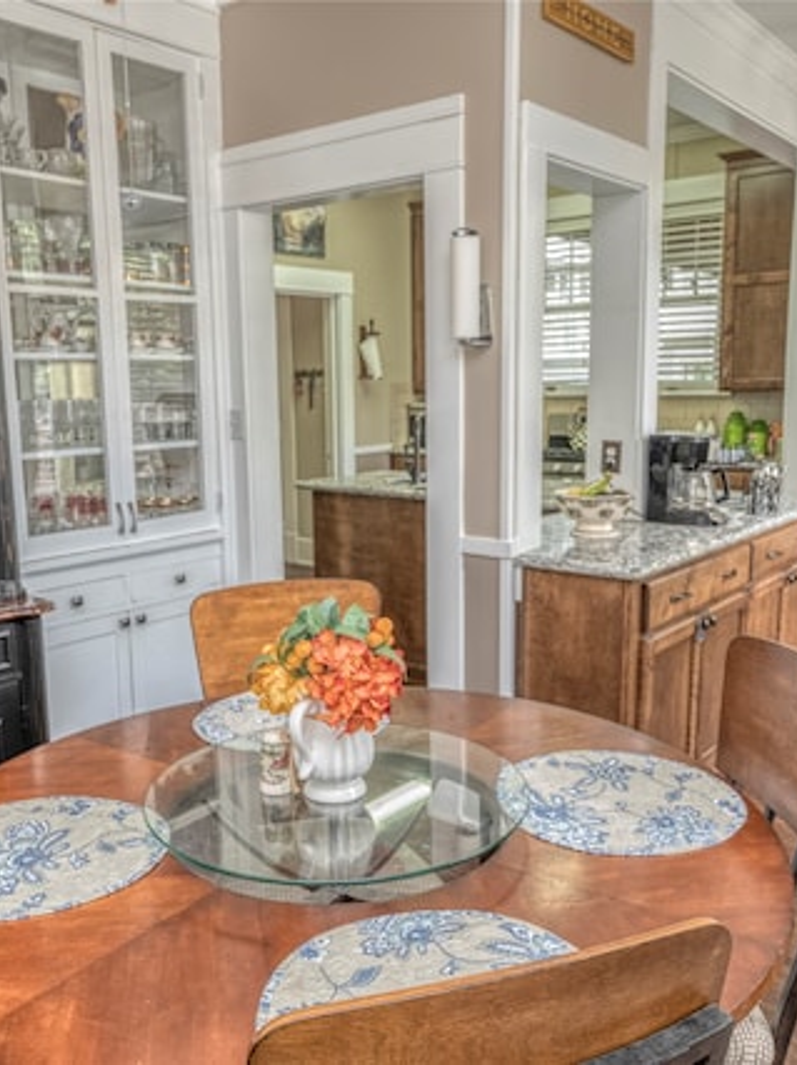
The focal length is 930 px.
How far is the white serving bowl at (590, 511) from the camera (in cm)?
302.7
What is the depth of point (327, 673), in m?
1.44
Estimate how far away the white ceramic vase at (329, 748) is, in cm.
146.9
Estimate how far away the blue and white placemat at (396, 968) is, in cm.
109.1
